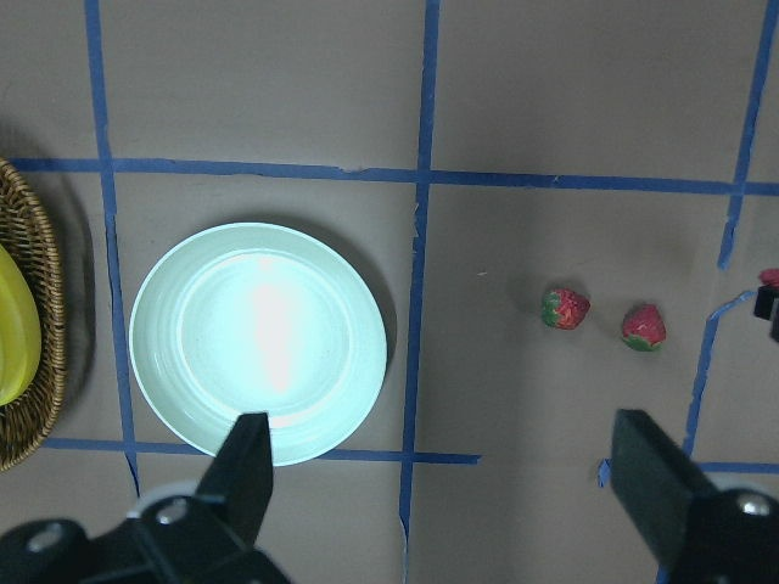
Input: Imagine arms parked at each side of the frame. Which arm, right or left, would need to stretch more to reach the strawberry located at (564, 307)?
Output: Left
Input: If the strawberry located at (564, 307) were shoved to the left across the picture, would it head toward the middle or the edge?
Output: The middle
